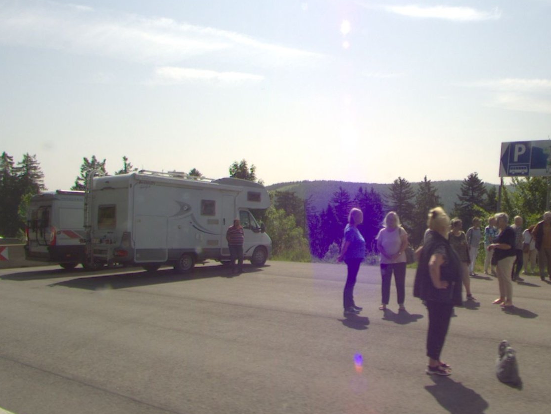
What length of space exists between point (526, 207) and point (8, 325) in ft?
56.3

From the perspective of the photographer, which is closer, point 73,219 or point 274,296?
point 274,296

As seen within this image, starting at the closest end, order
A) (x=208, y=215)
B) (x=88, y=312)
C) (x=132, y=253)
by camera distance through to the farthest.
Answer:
1. (x=88, y=312)
2. (x=132, y=253)
3. (x=208, y=215)

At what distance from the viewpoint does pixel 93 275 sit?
51.7 ft

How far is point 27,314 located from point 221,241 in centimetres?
795

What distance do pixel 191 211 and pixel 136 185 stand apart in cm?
201

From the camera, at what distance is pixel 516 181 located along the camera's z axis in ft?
59.5

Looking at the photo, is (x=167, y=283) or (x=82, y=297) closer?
(x=82, y=297)

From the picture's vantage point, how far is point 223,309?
29.4 ft

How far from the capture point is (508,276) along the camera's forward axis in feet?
27.6

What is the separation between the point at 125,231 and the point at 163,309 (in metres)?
5.64

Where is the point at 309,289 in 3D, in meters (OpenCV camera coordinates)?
(0.81, 1.88, 11.52)

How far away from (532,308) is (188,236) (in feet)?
34.4

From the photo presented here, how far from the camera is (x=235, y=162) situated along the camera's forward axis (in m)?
25.2

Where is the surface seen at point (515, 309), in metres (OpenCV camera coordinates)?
(4.32, 1.78, 8.26)

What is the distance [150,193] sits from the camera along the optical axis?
1474 cm

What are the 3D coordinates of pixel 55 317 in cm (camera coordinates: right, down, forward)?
(-355, 175, 861)

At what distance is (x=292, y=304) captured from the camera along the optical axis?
947cm

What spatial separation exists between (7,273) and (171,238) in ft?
18.4

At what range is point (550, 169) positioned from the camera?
15682mm

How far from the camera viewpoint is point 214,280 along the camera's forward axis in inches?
539

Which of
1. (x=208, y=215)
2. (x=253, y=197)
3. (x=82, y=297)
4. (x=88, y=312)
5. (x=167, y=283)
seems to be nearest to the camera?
(x=88, y=312)

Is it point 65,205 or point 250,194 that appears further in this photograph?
point 250,194
